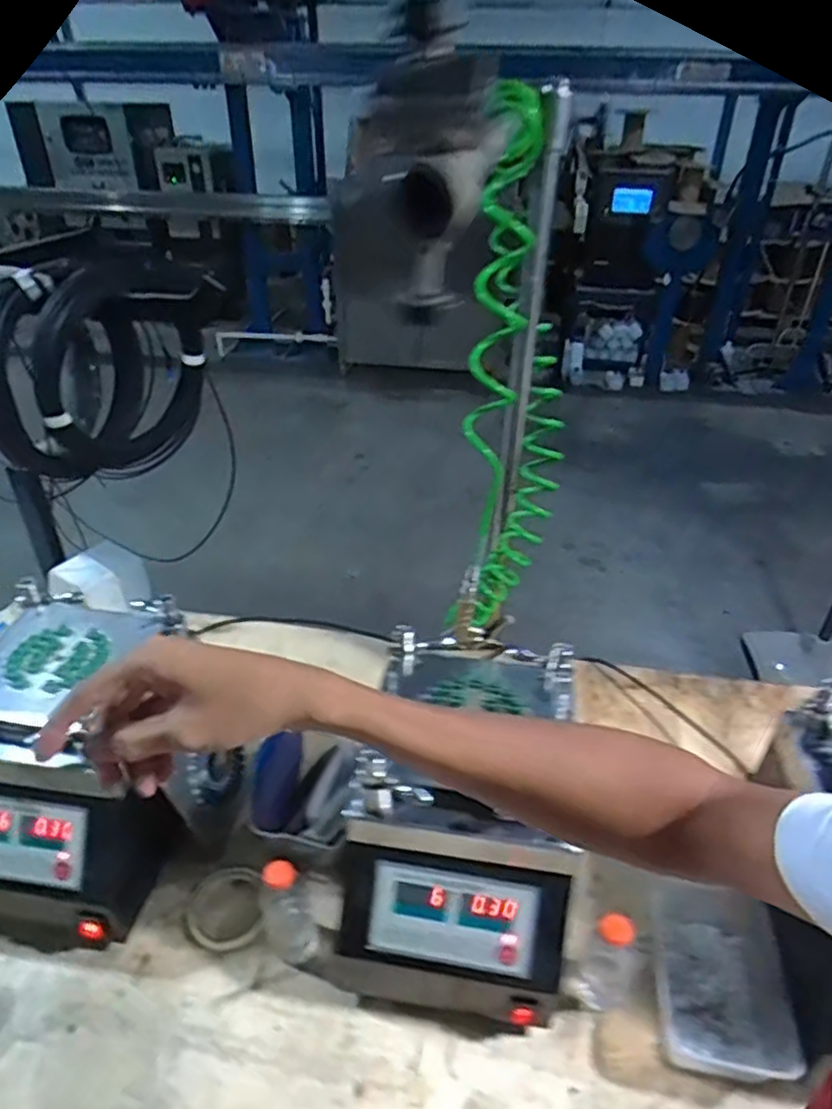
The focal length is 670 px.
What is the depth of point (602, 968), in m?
0.65
